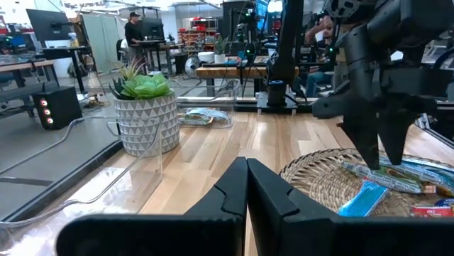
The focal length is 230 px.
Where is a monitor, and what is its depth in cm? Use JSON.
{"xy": [50, 22], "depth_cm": 366.9}
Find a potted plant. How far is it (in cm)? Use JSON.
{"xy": [145, 99], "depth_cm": 46.9}
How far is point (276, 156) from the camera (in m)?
0.487
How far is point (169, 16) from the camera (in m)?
4.895
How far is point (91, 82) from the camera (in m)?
4.920
